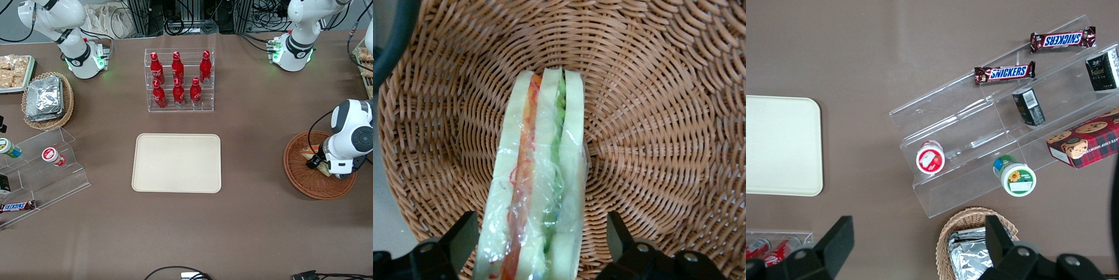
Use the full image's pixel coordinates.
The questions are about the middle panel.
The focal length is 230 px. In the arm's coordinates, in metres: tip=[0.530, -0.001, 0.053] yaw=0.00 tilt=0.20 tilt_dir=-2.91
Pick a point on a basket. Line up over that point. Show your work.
Basket: pixel (652, 117)
Spot straight below the gripper: (555, 192)
Offset right in the picture ≈ 0.077 m
Offset up in the picture ≈ 0.068 m
Picture right, in the arm's axes = (cos(yaw), sin(yaw)) = (cos(0.00), sin(0.00)) = (1.000, 0.000)
Picture up, in the arm's axes = (-sin(yaw), cos(yaw)) = (0.000, 1.000)
Move = offset right * picture right + offset up * picture up = 0.077 * (1.000, 0.000) + 0.068 * (0.000, 1.000) = (0.077, 0.068) m
Goal = tip + move = (0.530, -0.001) + (0.077, 0.068) = (0.607, 0.067) m
Length of the move = sqrt(0.077^2 + 0.068^2) = 0.103 m
Lined up to begin with (within 0.02 m)? 0.103 >= 0.02, so no
